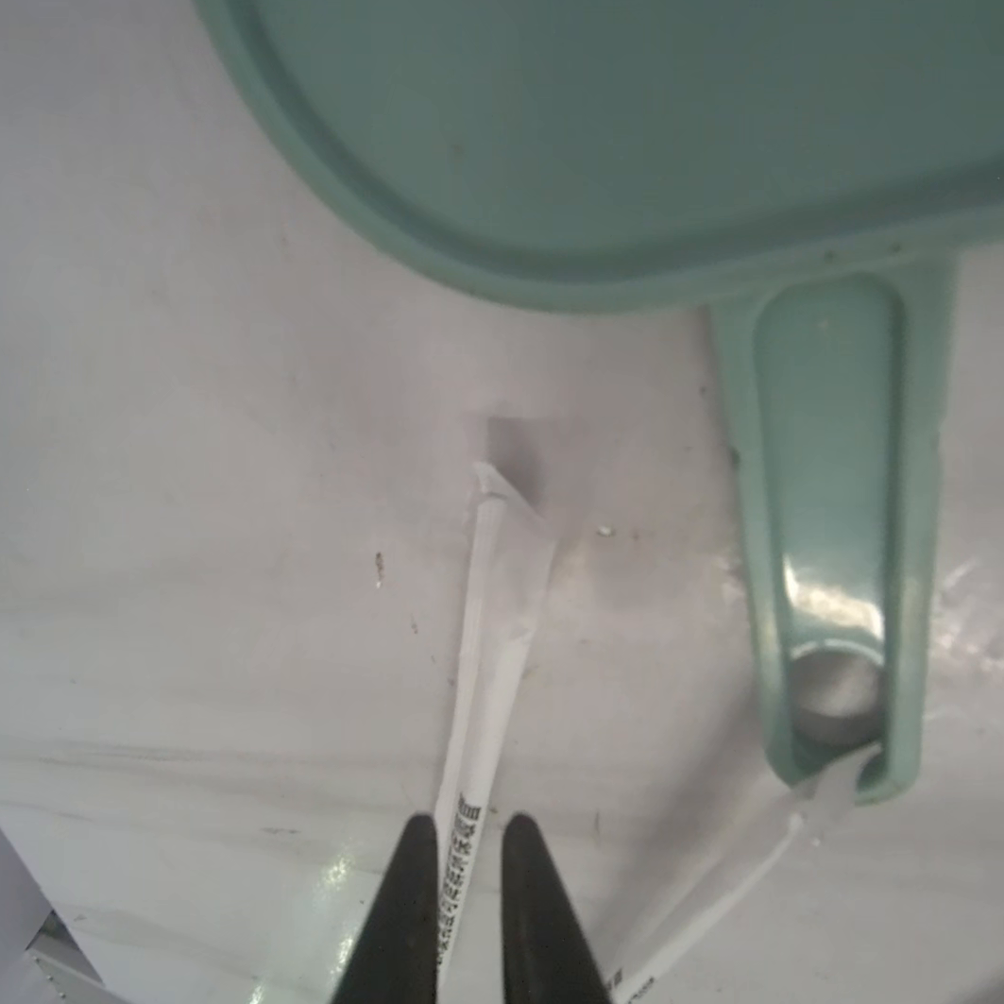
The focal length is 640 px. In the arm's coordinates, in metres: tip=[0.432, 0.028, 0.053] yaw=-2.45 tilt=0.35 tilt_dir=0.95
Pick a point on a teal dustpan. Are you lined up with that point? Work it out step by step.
Teal dustpan: at (764, 78)
Spot straight below the gripper: (533, 687)
Error right in the image ≈ 0.020 m
Error up in the image ≈ 0.092 m
Image right, in the arm's axes = (cos(yaw), sin(yaw)) = (cos(-2.45), sin(-2.45)) = (-0.770, -0.638)
Image up, in the arm's axes = (-sin(yaw), cos(yaw)) = (0.638, -0.770)
Move = error right × image right + error up × image up = 0.020 × (-0.770, -0.638) + 0.092 × (0.638, -0.770) = (0.043, -0.084) m
New position = tip + move = (0.432, 0.028) + (0.043, -0.084) = (0.475, -0.056) m
Distance to move = √(0.043² + (-0.084)²) = 0.094 m
Lined up (within 0.02 m)? 0.094 ≥ 0.02, so no
